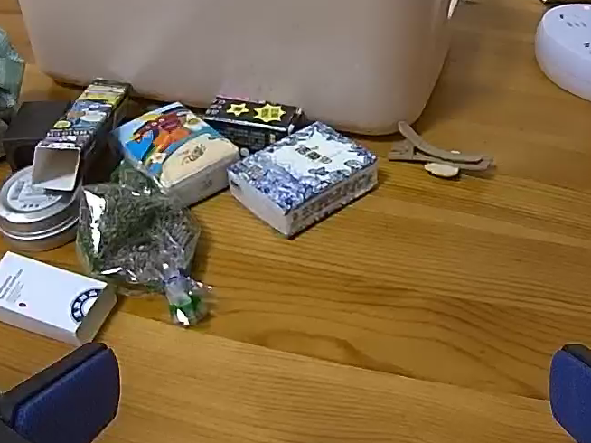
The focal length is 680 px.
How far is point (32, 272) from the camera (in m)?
0.284
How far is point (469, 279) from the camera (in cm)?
31.1
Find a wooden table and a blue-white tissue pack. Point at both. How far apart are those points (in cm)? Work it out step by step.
Wooden table: at (441, 264), depth ≈ 31.9 cm
Blue-white tissue pack: at (305, 178), depth ≈ 33.1 cm
Offset in the image plane ≈ 7.7 cm
Depth offset = 33.1 - 31.9 = 1.2 cm
Distance = √(offset in the image plane² + depth offset²) = √(7.7² + 1.2²) = 7.8 cm
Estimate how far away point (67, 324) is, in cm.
26.4
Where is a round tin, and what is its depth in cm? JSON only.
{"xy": [34, 210], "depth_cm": 31.0}
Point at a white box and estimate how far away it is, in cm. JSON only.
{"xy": [43, 297], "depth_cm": 27.5}
